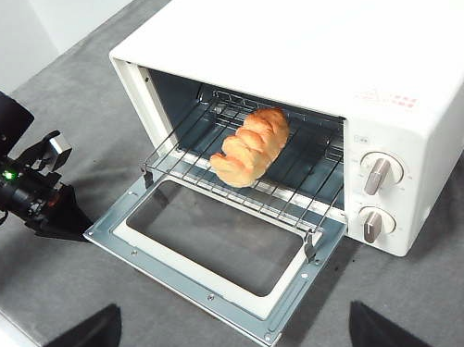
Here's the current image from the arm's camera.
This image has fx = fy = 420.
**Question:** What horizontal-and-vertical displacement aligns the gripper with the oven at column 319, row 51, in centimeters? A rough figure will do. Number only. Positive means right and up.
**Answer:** [8, 7]

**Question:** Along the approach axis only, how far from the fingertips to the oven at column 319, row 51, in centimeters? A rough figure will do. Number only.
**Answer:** 32

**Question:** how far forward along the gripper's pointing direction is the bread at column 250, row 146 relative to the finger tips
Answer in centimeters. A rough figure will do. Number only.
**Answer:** 34

